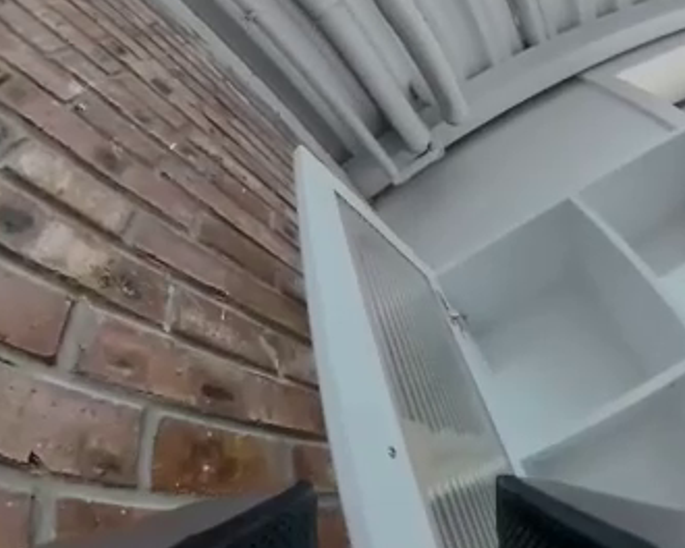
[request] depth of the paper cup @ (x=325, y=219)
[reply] I don't see any paper cup in this image.
[request] quick q: the surface at (x=243, y=486) farther from cam than the surface at (x=629, y=407)? (Y/N)
[reply] N.
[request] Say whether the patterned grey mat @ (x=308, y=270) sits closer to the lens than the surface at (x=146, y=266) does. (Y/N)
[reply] I can't spot any patterned grey mat.
[request] what is distance of the door @ (x=372, y=418) to the camera
[reply] 147 millimetres.
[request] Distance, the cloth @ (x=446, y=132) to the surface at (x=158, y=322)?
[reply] The camera can't see the cloth from here.
